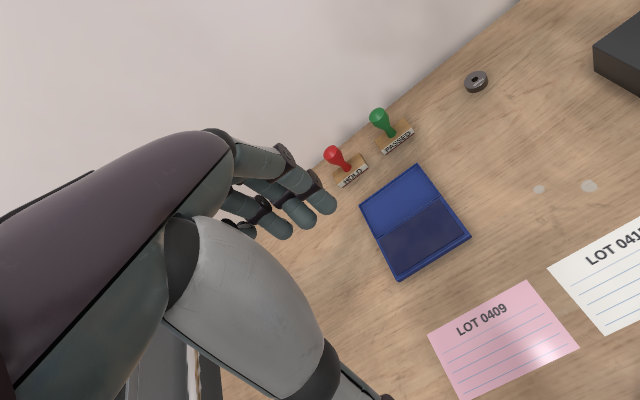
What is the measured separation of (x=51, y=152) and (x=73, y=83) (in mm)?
120

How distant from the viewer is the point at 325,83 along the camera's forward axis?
1.818 feet

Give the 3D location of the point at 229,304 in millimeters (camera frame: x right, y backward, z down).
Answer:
(-21, -81, 24)

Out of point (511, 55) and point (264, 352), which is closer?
point (264, 352)

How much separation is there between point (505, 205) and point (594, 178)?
0.091 metres

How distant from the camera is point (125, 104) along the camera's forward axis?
0.488 meters

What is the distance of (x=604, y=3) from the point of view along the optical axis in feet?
1.513

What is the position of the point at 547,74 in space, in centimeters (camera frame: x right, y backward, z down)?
(30.1, -46.6, -16.6)

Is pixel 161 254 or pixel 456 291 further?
pixel 456 291

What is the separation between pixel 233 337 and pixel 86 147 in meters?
0.549

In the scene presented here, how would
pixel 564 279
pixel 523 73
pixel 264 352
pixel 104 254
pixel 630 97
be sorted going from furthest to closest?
pixel 523 73
pixel 630 97
pixel 564 279
pixel 264 352
pixel 104 254

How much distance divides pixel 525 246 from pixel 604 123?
0.167 metres

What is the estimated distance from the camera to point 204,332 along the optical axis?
8.1 centimetres

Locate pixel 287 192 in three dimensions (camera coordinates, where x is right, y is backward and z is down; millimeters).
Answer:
(-20, -216, -5)

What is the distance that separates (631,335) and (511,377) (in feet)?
0.360

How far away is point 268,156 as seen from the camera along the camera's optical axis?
0.522 feet

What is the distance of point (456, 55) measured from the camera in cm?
57.4

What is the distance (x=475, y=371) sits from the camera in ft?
1.223

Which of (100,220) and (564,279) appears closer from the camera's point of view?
(100,220)

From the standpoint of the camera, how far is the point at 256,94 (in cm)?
53.4

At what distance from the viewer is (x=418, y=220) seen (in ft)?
1.553

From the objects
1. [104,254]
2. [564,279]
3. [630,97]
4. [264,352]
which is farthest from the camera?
[630,97]

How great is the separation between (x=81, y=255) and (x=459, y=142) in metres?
0.510
